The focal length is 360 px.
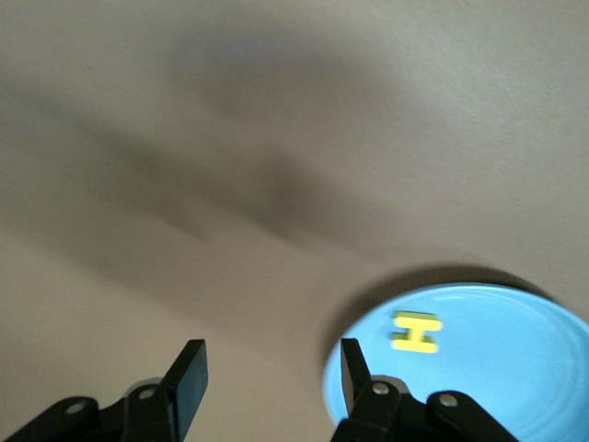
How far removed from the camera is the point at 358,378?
0.121m

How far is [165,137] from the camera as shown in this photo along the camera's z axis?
241 mm

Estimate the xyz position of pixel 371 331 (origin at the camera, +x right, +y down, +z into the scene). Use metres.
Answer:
(0.057, 0.083, 0.270)

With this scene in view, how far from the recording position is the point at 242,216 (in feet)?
0.839

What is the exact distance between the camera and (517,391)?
0.274 m

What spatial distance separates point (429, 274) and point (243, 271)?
13.7 cm

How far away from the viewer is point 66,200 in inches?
10.79

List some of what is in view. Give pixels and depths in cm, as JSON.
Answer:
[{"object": "blue plate", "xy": [497, 378], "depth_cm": 27.2}]

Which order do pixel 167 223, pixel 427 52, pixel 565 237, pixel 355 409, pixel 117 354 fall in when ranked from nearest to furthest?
pixel 355 409 → pixel 427 52 → pixel 565 237 → pixel 167 223 → pixel 117 354

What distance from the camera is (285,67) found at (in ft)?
0.694

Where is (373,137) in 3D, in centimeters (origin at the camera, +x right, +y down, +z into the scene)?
(4.7, -5.2, 22.0)

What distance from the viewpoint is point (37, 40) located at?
0.749 feet

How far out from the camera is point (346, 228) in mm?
247

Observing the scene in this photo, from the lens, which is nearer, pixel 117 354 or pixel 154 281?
pixel 154 281

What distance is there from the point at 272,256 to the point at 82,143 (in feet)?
0.521

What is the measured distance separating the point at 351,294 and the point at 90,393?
0.979ft

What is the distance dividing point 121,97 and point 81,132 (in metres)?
0.043

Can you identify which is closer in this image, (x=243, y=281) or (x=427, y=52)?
(x=427, y=52)
